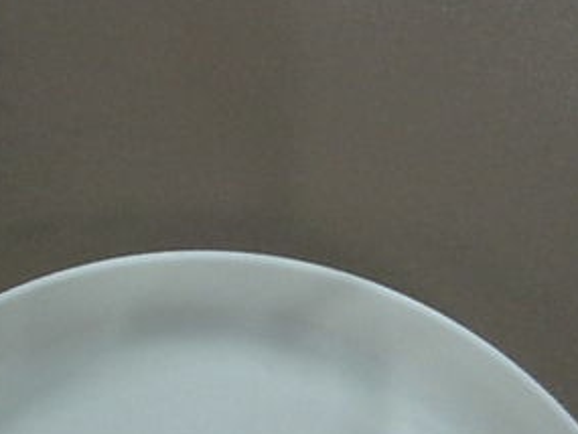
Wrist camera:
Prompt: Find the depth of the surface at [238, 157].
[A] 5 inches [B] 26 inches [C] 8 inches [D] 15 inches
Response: C

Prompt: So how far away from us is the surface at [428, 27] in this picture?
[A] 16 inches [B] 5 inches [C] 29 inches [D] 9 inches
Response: D

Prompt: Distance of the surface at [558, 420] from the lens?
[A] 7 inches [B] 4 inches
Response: A

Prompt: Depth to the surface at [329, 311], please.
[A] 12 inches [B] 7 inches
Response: B

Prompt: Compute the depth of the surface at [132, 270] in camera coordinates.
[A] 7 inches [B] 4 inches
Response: A

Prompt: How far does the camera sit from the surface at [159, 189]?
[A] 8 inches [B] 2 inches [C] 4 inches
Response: A

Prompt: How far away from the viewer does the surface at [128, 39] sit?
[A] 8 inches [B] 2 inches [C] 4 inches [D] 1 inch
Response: A

